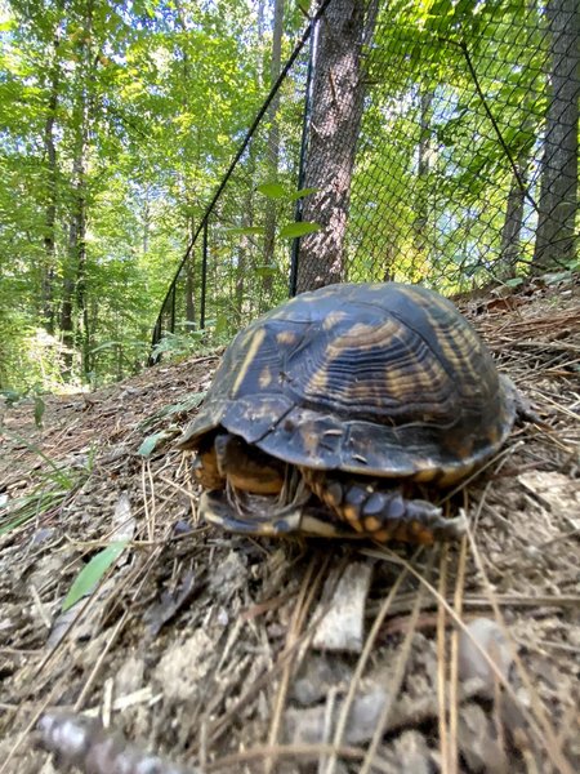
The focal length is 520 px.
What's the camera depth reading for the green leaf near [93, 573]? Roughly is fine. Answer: Depth: 7 in.
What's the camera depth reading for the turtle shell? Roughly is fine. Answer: Depth: 7 in.
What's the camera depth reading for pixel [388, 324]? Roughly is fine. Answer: Depth: 8 in.
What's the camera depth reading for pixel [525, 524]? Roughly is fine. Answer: Depth: 7 in.
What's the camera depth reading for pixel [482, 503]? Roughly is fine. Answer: Depth: 8 in.
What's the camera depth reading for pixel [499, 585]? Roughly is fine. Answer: Depth: 6 in.
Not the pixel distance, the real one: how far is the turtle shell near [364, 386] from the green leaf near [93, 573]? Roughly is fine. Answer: It's about 5 in.
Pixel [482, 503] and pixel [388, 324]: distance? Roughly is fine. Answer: ~3 in
